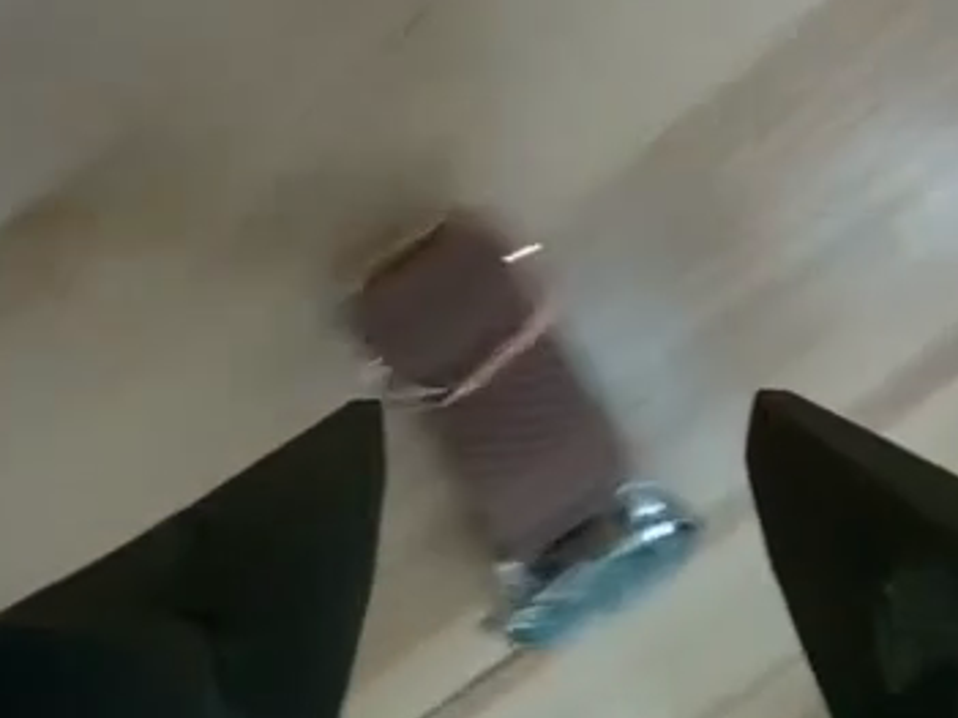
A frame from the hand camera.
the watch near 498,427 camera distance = 123 mm.
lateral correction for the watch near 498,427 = Left.
